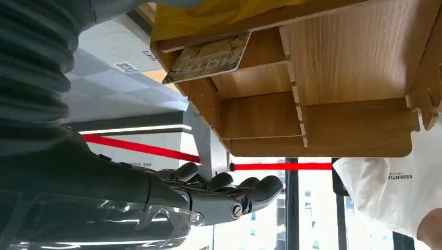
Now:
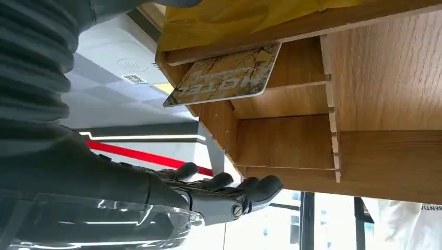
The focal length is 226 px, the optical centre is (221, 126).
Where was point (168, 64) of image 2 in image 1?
[161, 51]
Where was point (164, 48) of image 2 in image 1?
[157, 37]
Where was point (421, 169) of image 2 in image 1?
[368, 131]
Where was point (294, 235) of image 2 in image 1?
[281, 217]
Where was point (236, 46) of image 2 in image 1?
[216, 35]
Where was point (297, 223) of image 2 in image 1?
[283, 205]
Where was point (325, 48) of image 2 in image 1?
[283, 35]
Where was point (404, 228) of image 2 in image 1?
[373, 197]
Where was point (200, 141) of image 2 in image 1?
[186, 131]
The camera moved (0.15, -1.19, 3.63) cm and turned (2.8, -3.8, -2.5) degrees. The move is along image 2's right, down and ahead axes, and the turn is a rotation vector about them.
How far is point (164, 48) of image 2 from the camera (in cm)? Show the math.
In image 1: (157, 37)
Lens distortion: small
Without the rotation = (157, 37) rotated by (-2.8, 3.8, 2.5) degrees = (177, 49)
Parallax in x = 177 − 164 = 13 px
Pixels from centre = 177 − 221 = -44 px
Depth = (focal length × move right − pixels from centre × move ahead) / parallax = (226 × 0.15 − (-44) × 3.63) / 13 = (33.9 − (-159.72)) / 13 = 193.62 / 13 = 14.9 cm
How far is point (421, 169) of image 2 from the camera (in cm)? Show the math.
In image 1: (368, 131)
Lens distortion: small
Without the rotation = (368, 131) rotated by (-2.8, 3.8, 2.5) degrees = (390, 150)
Parallax in x = 390 − 421 = -31 px
Pixels from centre = 390 − 221 = 169 px
Depth = (focal length × move right − pixels from centre × move ahead) / parallax = (226 × 0.15 − 169 × 3.63) / (-31) = (33.9 − 613.47) / (-31) = -579.57 / (-31) = 18.7 cm
